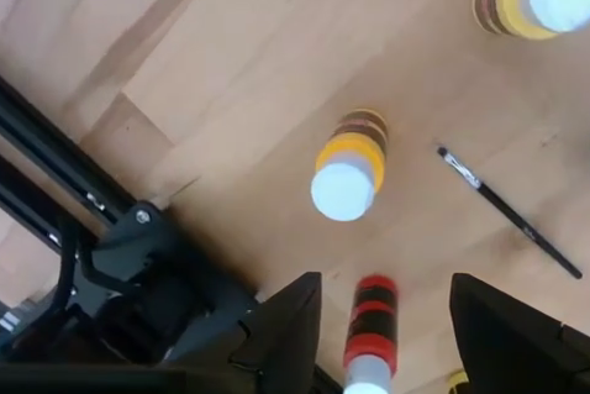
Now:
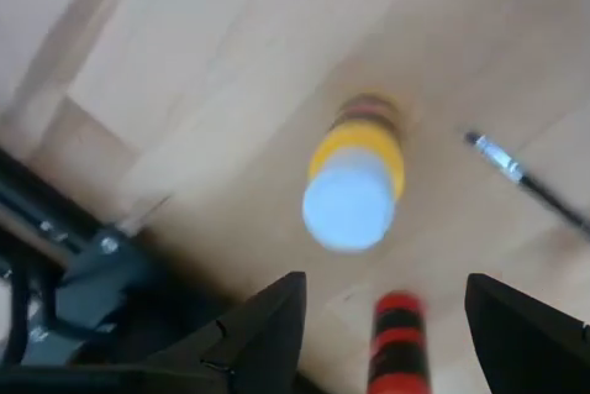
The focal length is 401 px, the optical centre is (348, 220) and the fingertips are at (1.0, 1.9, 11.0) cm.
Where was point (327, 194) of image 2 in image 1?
[327, 187]
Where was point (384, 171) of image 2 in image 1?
[371, 172]
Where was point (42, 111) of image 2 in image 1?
[99, 104]
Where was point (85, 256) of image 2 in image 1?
[120, 225]
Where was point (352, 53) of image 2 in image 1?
[354, 77]
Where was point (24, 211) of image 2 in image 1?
[73, 182]
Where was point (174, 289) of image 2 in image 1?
[192, 258]
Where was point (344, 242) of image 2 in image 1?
[335, 228]
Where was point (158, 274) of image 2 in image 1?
[178, 245]
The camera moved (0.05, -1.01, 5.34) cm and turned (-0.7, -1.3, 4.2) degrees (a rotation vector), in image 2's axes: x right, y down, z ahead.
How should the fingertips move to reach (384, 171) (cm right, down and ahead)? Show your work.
Same point in image 1: (371, 172)
Lens distortion: small
Corrected for the turn = (371, 172) rotated by (0.7, 1.3, -4.2) degrees = (376, 165)
Parallax in x = 376 - 384 = -8 px, too small to triangulate
Depth: about 12.2 cm
Right of the camera = (x - centre x) * depth / focal length = (384 - 348) * 12.2 / 401 = 1.1 cm
Down from the camera = (y - centre y) * depth / focal length = (171 - 220) * 12.2 / 401 = -1.5 cm
From the fingertips = (right, down, depth) - fingertips = (1.1, -1.5, 12.2) - (1.0, 1.9, 11.0) = (0.1, -3.4, 1.2) cm
Would closing now pinch that exact spot? no
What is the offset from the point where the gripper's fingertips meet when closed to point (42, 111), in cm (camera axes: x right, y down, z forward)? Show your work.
Same point in image 1: (99, 104)
Lens distortion: small
Corrected for the turn = (99, 104) rotated by (0.7, 1.3, -4.2) degrees = (103, 118)
Parallax in x = 103 - 42 = 61 px
Pixels from centre = 103 - 348 = -245 px
Depth = (focal length * move right - pixels from centre * move ahead) / parallax = (401 * 0.05 - (-245) * 5.34) / 61 = (20.05 - (-1308.3)) / 61 = 1328.35 / 61 = 21.8 cm
Right of the camera: about -16.9 cm
Down from the camera: about -6.0 cm
From the fingertips = (right, down, depth) - fingertips = (-16.9, -6.0, 21.8) - (1.0, 1.9, 11.0) = (-17.9, -7.9, 10.8) cm
Would closing now pinch that exact spot? no
